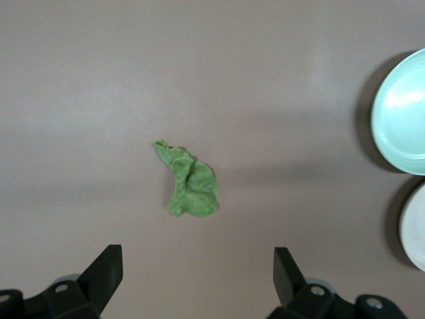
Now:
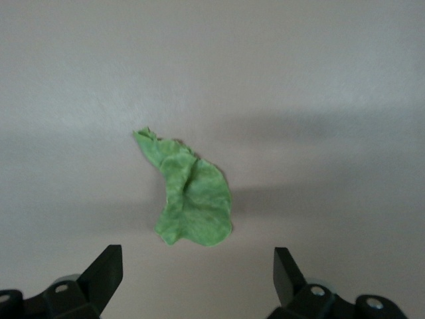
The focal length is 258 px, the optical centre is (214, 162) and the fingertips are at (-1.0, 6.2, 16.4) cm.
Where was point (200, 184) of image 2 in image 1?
[196, 176]
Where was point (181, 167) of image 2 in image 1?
[184, 165]
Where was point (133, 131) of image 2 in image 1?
[152, 142]
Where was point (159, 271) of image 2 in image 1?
[168, 235]
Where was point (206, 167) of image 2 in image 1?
[201, 165]
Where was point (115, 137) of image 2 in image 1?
[140, 146]
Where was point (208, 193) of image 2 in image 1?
[202, 182]
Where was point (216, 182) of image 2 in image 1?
[207, 175]
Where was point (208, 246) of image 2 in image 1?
[202, 217]
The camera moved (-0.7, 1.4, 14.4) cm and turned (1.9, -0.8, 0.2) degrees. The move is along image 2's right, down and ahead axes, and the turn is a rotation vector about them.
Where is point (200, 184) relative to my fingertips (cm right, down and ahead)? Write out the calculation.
Same point in image 1: (196, 176)
Lens distortion: small
Corrected for the turn = (196, 176) rotated by (-1.9, 0.8, -0.2) degrees = (200, 185)
Parallax in y = 185 − 184 = 1 px, too small to triangulate
Depth by eye ≈ 27.4 cm
Right of the camera = (x − centre x) × depth ÷ focal length = (200 − 214) × 27.4 ÷ 258 = -1.5 cm
Down from the camera = (y − centre y) × depth ÷ focal length = (184 − 162) × 27.4 ÷ 258 = 2.3 cm
From the fingertips = (right, down, depth) − fingertips = (-1.5, 2.3, 27.4) − (-1.0, 6.2, 16.4) = (-0.5, -3.9, 11.0) cm
Is that point where the fingertips would close? no
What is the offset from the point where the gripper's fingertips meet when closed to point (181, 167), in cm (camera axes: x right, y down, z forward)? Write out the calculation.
Same point in image 1: (184, 165)
Lens distortion: small
Corrected for the turn = (184, 165) rotated by (-1.9, 0.8, -0.2) degrees = (188, 174)
Parallax in x = 188 − 181 = 7 px, too small to triangulate
Depth by eye ≈ 26.6 cm
Right of the camera = (x − centre x) × depth ÷ focal length = (181 − 214) × 26.6 ÷ 258 = -3.4 cm
Down from the camera = (y − centre y) × depth ÷ focal length = (167 − 162) × 26.6 ÷ 258 = 0.5 cm
From the fingertips = (right, down, depth) − fingertips = (-3.4, 0.5, 26.6) − (-1.0, 6.2, 16.4) = (-2.4, -5.7, 10.2) cm
Is that point where the fingertips would close? no
